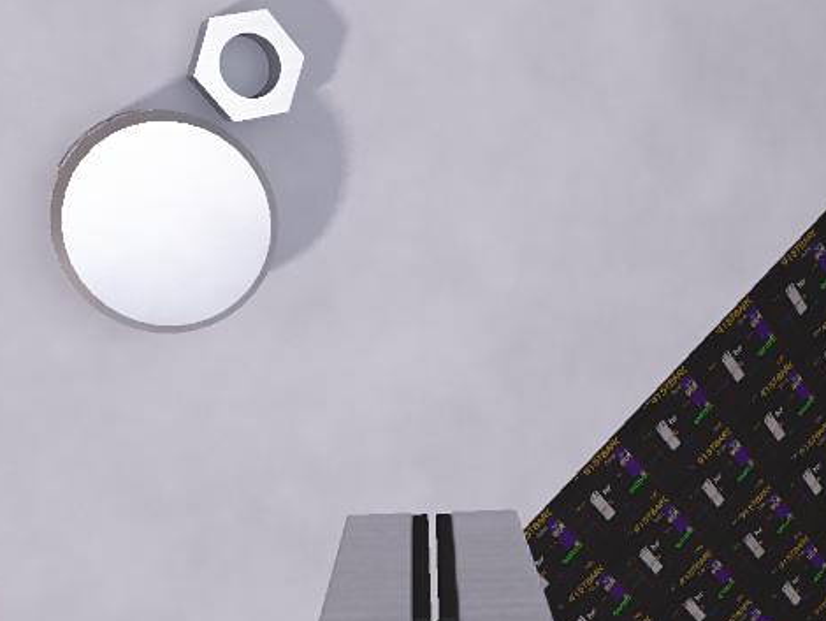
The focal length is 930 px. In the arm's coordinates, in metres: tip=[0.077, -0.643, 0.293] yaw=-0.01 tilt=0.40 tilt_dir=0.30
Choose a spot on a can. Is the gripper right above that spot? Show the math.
Can: pixel (162, 220)
Spot straight below the gripper: (152, 242)
Offset right in the picture: about 0.004 m
Offset up in the picture: about 0.008 m
Picture right, in the arm's axes = (cos(yaw), sin(yaw)) = (cos(-0.01), sin(-0.01)) = (1.000, -0.010)
Picture up, in the arm's axes = (-sin(yaw), cos(yaw)) = (0.010, 1.000)
Move = offset right * picture right + offset up * picture up = 0.004 * (1.000, -0.010) + 0.008 * (0.010, 1.000) = (0.004, 0.008) m
New position = tip + move = (0.077, -0.643) + (0.004, 0.008) = (0.081, -0.635) m
Distance to move = sqrt(0.004^2 + 0.008^2) = 0.009 m
Lined up (within 0.02 m)? 0.009 < 0.02, so yes
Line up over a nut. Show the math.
Nut: pixel (273, 50)
Spot straight below the gripper: (152, 242)
Offset right in the picture: about 0.056 m
Offset up in the picture: about 0.070 m
Picture right, in the arm's axes = (cos(yaw), sin(yaw)) = (cos(-0.01), sin(-0.01)) = (1.000, -0.010)
Picture up, in the arm's axes = (-sin(yaw), cos(yaw)) = (0.010, 1.000)
Move = offset right * picture right + offset up * picture up = 0.056 * (1.000, -0.010) + 0.070 * (0.010, 1.000) = (0.057, 0.069) m
New position = tip + move = (0.077, -0.643) + (0.057, 0.069) = (0.134, -0.574) m
Distance to move = sqrt(0.057^2 + 0.069^2) = 0.089 m
Already lined up (within 0.02 m)? 0.089 >= 0.02, so no
